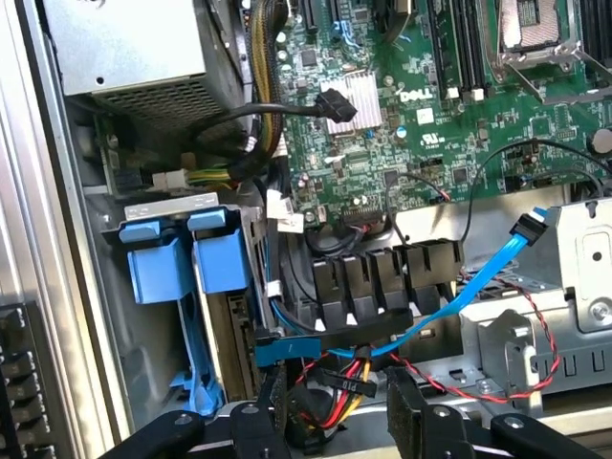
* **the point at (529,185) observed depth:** 319 mm
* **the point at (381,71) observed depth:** 309 mm
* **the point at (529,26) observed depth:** 307 mm
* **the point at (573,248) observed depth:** 240 mm
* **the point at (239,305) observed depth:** 188 mm
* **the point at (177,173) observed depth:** 229 mm
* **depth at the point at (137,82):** 163 mm
